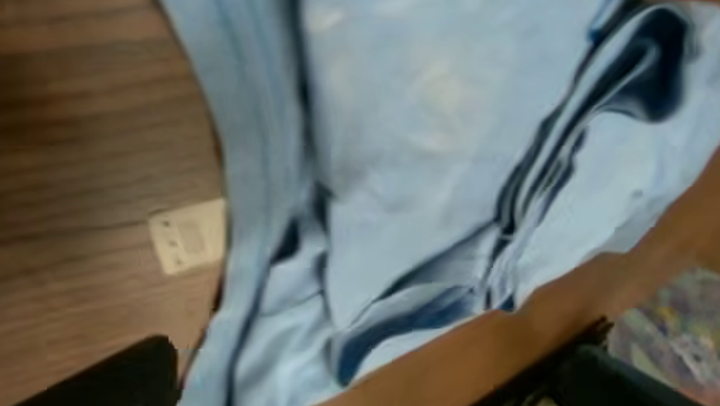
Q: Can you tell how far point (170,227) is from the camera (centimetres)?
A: 13.7 centimetres or so.
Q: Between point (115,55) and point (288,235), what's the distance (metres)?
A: Looks like 0.086 metres.
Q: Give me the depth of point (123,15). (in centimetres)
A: Maybe 10.1 centimetres.
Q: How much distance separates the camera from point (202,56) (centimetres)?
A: Depth: 11.5 centimetres.
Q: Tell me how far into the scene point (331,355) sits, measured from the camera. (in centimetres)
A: Close to 23.3 centimetres.
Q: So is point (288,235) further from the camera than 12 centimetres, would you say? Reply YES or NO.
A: YES
